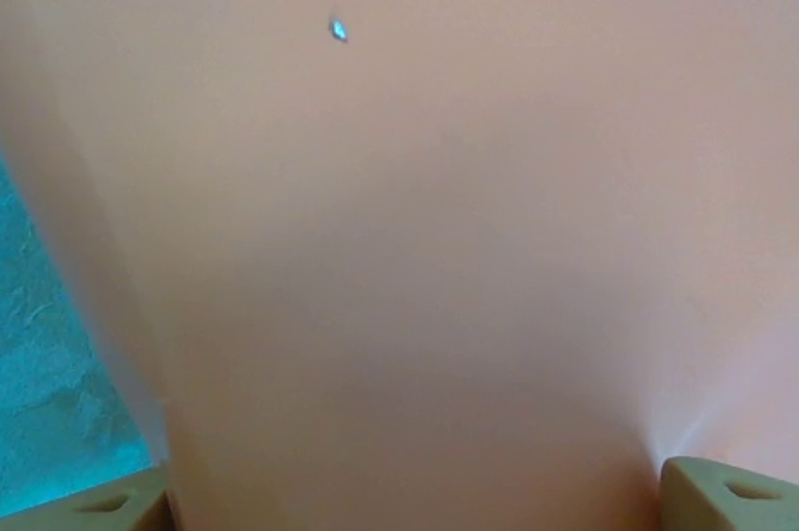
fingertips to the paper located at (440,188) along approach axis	0.023 meters
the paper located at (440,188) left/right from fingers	right by 0.003 meters
